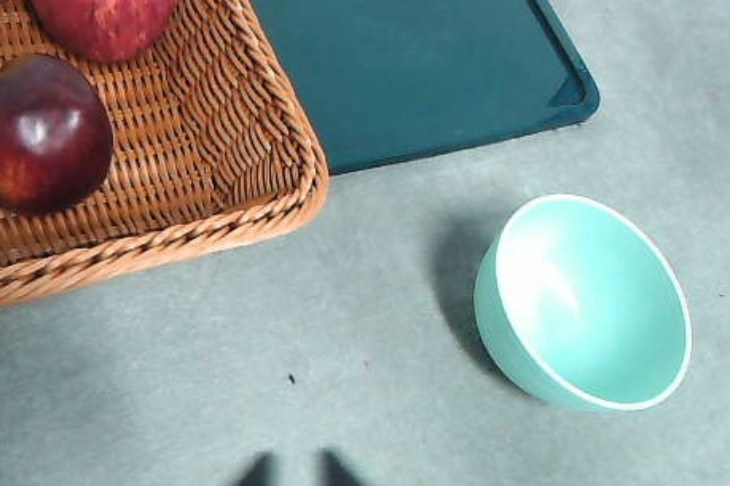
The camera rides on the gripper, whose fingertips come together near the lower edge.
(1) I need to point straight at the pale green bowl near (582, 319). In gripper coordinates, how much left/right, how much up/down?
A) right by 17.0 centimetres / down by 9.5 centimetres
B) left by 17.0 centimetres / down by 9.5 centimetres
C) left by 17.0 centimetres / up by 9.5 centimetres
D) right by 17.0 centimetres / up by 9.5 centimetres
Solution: A)
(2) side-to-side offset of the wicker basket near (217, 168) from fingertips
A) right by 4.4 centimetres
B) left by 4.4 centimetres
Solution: B)
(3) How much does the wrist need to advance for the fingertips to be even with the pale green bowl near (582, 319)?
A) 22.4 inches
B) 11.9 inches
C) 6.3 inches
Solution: B)
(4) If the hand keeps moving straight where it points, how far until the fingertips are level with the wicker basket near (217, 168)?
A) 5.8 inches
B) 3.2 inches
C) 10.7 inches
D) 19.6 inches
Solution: C)
